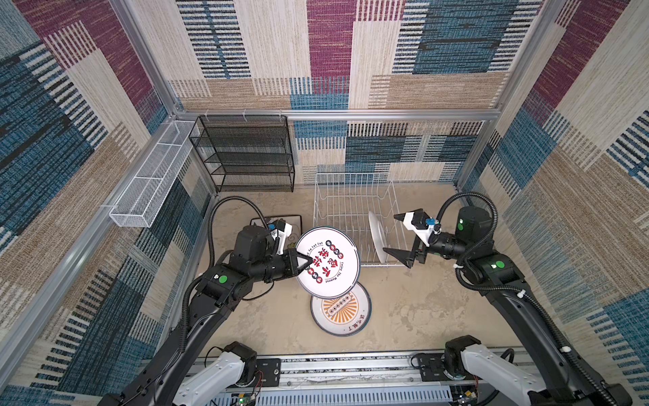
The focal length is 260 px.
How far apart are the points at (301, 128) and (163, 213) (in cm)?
59.3
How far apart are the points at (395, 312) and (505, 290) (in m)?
0.445
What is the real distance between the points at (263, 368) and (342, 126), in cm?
88.1
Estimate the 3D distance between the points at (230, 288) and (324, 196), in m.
0.740
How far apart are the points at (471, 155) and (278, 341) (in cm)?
105.6
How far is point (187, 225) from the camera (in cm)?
104.0
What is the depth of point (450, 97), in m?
0.937
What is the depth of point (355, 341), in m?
0.804
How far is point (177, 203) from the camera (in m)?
0.976
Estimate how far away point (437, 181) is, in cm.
126.4
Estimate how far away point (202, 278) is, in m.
0.489
